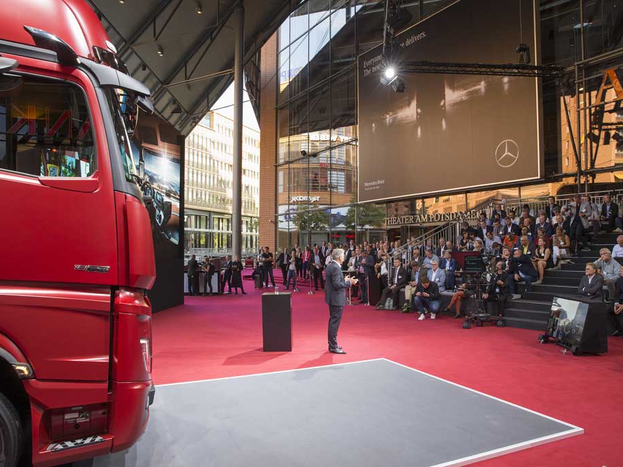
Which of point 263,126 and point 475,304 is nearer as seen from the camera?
point 475,304

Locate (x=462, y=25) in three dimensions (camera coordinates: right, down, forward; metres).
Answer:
(5.25, -7.22, 15.45)

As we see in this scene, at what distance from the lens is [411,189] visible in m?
17.4

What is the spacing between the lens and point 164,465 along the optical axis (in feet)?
11.0

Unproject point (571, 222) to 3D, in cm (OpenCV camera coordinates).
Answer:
(689, -29, 1176)

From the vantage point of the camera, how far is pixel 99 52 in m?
3.18

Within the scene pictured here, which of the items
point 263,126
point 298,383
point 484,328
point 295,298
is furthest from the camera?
point 263,126

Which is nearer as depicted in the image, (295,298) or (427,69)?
(427,69)

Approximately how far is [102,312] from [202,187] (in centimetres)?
5195

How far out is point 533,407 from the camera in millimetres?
4636

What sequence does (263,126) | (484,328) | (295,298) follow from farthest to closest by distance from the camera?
(263,126), (295,298), (484,328)

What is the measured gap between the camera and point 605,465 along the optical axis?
3358 millimetres

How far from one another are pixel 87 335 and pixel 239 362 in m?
4.28

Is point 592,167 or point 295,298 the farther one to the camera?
point 295,298

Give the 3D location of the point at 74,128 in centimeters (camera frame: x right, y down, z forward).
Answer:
(-152, -67, 288)

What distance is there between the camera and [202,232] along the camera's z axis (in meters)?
51.0

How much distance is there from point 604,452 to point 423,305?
778cm

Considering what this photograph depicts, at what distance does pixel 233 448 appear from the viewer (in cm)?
360

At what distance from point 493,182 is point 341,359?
1003 cm

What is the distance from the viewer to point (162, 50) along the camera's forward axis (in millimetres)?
18476

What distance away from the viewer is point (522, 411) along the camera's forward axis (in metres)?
4.39

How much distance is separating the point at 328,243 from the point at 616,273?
14183 millimetres

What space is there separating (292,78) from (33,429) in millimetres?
26842
